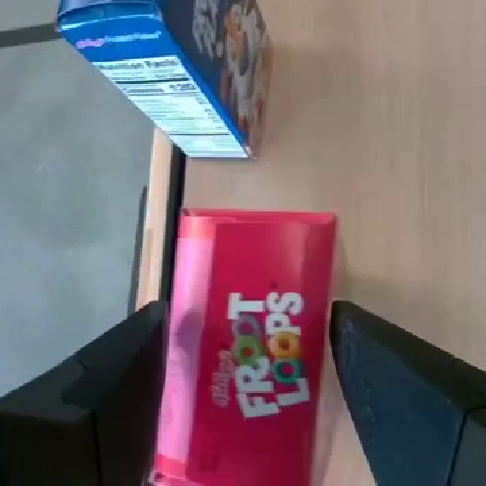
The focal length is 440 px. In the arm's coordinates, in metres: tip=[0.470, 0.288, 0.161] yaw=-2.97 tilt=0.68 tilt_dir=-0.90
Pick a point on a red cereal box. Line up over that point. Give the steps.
Red cereal box: at (253, 344)
Where the gripper would land: (256, 323)
Offset right in the picture ≈ 0.001 m
Offset up in the picture ≈ -0.005 m
Picture right, in the arm's axes = (cos(yaw), sin(yaw)) = (cos(-2.97), sin(-2.97)) = (-0.985, -0.171)
Picture up, in the arm's axes = (-sin(yaw), cos(yaw)) = (0.171, -0.985)
Move = offset right × picture right + offset up × picture up = 0.001 × (-0.985, -0.171) + (-0.005) × (0.171, -0.985) = (-0.002, 0.005) m
Goal = tip + move = (0.470, 0.288) + (-0.002, 0.005) = (0.468, 0.293) m
Length of the move = √((-0.002)² + 0.005²) = 0.005 m
Lined up before the move (within 0.02 m)? 0.005 < 0.02, so yes
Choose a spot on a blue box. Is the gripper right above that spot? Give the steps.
Blue box: at (173, 68)
Where the gripper would land: (256, 323)
Offset right in the picture ≈ -0.032 m
Offset up in the picture ≈ 0.091 m
Picture right, in the arm's axes = (cos(yaw), sin(yaw)) = (cos(-2.97), sin(-2.97)) = (-0.985, -0.171)
Picture up, in the arm's axes = (-sin(yaw), cos(yaw)) = (0.171, -0.985)
Move = offset right × picture right + offset up × picture up = -0.032 × (-0.985, -0.171) + 0.091 × (0.171, -0.985) = (0.047, -0.084) m
Goal = tip + move = (0.470, 0.288) + (0.047, -0.084) = (0.517, 0.204) m
Length of the move = √(0.047² + (-0.084)²) = 0.096 m
Lined up (within 0.02 m)? 0.096 ≥ 0.02, so no
